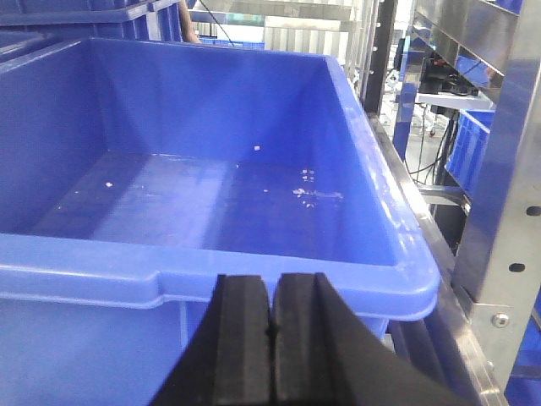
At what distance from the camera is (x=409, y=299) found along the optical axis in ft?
0.547

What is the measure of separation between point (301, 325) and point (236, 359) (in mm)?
20

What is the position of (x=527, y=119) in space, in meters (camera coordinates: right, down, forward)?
(0.183, -0.050, 0.300)

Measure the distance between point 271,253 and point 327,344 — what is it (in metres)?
0.364

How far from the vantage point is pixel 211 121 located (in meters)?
0.621

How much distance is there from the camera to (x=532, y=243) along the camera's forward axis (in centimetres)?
33.1

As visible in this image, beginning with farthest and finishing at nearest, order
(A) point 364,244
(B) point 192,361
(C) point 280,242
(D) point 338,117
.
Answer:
(C) point 280,242 > (D) point 338,117 > (A) point 364,244 > (B) point 192,361

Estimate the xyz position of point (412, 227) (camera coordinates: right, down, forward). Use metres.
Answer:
(0.070, 0.019, 0.205)

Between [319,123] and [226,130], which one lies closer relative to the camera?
[319,123]

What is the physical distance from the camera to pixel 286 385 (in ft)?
0.245

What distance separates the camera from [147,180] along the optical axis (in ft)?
1.880

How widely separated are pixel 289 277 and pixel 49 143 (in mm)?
461

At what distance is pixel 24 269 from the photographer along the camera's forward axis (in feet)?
0.532

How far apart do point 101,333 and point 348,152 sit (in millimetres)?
211

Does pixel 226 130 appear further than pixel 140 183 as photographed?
Yes

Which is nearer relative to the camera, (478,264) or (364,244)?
(364,244)

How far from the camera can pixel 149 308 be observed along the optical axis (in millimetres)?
167

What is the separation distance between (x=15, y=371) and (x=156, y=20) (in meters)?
0.658

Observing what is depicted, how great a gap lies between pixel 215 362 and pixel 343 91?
0.377 metres

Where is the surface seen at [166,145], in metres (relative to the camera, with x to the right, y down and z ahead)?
(-0.157, -0.067, 0.639)

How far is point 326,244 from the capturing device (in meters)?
0.410

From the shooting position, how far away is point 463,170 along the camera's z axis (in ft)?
3.439

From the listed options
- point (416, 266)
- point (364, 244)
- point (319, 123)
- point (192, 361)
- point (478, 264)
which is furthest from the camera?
point (319, 123)
